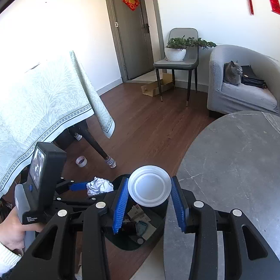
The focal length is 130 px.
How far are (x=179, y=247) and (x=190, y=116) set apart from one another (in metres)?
1.15

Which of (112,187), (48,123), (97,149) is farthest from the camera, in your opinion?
(97,149)

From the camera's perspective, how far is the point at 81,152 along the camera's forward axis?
1031 mm

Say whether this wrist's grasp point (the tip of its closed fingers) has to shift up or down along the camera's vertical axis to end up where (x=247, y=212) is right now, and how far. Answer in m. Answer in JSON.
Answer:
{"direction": "down", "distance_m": 0.044}

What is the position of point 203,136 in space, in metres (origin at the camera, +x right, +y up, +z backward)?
(0.107, 0.006, -0.204)

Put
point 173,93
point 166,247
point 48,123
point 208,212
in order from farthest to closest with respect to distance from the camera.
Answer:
point 173,93, point 48,123, point 166,247, point 208,212

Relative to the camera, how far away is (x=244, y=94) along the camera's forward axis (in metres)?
0.67

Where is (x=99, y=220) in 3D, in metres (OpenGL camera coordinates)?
(-0.024, -0.045, -0.063)

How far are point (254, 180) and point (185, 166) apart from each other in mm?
107

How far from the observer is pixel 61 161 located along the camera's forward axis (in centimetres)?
14.6

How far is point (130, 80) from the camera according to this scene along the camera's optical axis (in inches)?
85.94

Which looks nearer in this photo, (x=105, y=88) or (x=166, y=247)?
(x=166, y=247)

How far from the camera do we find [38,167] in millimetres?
130

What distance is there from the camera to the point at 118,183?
461mm

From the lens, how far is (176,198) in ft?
0.29

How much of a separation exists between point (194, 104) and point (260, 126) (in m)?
1.16

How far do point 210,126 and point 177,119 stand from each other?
3.039 ft

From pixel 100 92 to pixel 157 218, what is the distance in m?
1.95

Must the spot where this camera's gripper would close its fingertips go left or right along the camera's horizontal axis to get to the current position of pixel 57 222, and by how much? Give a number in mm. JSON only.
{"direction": "left", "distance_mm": 58}

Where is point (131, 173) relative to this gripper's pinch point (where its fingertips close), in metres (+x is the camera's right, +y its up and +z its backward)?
(-0.066, -0.163, -0.674)

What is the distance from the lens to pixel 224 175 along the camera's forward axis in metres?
0.15

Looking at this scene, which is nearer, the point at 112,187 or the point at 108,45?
the point at 112,187

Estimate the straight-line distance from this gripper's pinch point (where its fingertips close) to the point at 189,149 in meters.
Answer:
0.09

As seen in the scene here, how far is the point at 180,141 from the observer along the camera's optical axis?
36.09 inches

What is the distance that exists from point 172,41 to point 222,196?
4.276 ft

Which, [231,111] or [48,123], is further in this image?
[231,111]

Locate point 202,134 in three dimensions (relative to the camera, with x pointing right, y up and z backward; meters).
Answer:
(0.105, 0.009, -0.208)
